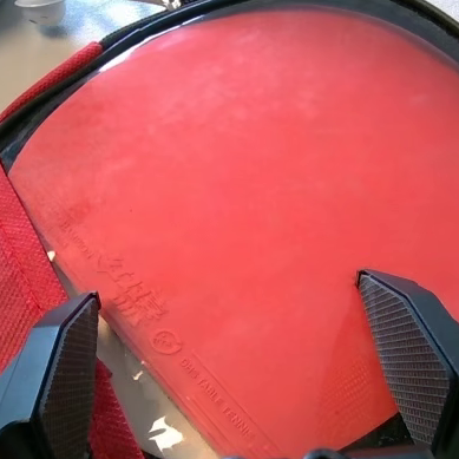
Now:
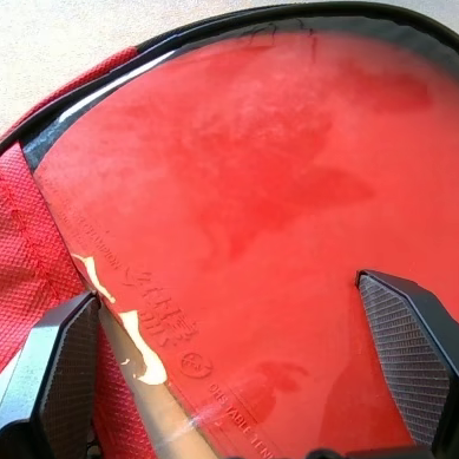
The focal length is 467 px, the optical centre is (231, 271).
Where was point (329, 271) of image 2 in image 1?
[296, 244]
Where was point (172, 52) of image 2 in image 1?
[137, 45]
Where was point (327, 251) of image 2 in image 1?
[293, 224]
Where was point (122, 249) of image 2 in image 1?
[93, 239]
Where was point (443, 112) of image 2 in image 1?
[408, 76]
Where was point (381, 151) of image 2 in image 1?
[346, 121]
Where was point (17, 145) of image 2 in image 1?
out of view
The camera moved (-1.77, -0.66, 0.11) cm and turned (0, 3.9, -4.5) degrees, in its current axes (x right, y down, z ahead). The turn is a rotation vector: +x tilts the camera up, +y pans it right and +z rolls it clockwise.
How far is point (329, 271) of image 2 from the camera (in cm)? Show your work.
Match in image 1: (296, 244)
Lens distortion: small
With the camera's turn undone = (296, 244) rotated by (0, -3.9, 4.5) degrees = (266, 248)
Shift in x = 266 − 329 = -63 px
Pixels from centre = 266 − 231 = 35 px
Depth = (focal length × move right − pixels from centre × move ahead) / shift = (467 × (-1.77) − 35 × 0.11) / (-63) = (-826.59 − 3.85) / (-63) = -830.44 / (-63) = 13.2 cm
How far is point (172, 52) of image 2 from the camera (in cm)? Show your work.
Match in image 1: (137, 45)
Lens distortion: small
With the camera's turn undone = (137, 45) rotated by (0, -3.9, 4.5) degrees = (122, 34)
Shift in x = 122 − 172 = -50 px
Pixels from centre = 122 − 231 = -109 px
Depth = (focal length × move right − pixels from centre × move ahead) / shift = (467 × (-1.77) − (-109) × 0.11) / (-50) = (-826.59 − (-11.99)) / (-50) = -814.6 / (-50) = 16.3 cm
